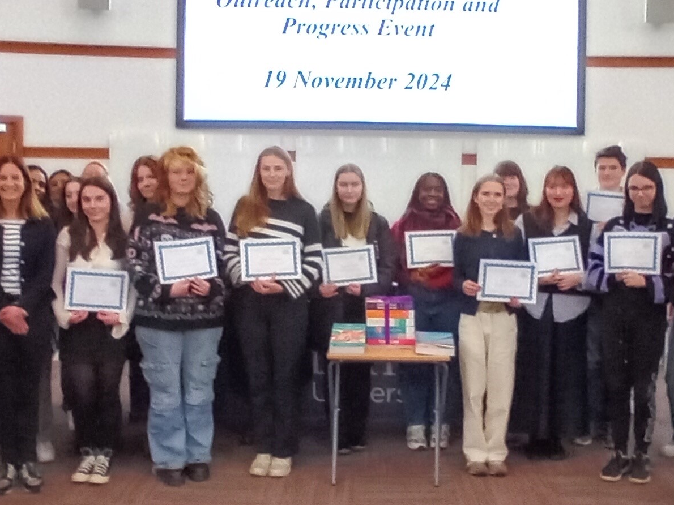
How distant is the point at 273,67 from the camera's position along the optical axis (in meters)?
5.92

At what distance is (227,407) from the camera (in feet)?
14.3

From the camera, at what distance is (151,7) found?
20.0 feet

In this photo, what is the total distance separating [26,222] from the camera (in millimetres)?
3517

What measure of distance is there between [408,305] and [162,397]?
1227 mm

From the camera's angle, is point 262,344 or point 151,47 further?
point 151,47

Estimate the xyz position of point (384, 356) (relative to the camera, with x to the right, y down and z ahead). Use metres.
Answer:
(0.22, 0.47, 3.37)

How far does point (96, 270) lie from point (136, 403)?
1.30 meters

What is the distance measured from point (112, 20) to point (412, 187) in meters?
2.73

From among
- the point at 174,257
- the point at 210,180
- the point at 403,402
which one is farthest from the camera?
the point at 210,180

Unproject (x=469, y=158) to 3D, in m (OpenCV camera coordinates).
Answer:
(1.01, -0.71, 5.62)

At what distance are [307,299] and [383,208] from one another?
7.55 ft

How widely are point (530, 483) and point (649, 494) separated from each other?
550 mm

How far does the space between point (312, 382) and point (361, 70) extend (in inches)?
105

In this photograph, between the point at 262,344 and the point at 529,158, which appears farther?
the point at 529,158

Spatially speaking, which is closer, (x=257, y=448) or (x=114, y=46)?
(x=257, y=448)

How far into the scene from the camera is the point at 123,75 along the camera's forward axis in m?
6.14

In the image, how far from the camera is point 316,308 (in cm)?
401

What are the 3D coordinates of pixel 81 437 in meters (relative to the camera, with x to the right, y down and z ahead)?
(-1.25, 0.92, 3.88)

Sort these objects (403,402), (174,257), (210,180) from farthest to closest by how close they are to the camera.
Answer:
(210,180), (403,402), (174,257)

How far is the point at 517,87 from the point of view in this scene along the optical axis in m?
5.86

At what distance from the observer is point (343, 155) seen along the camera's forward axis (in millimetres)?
5887

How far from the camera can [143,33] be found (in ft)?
20.0
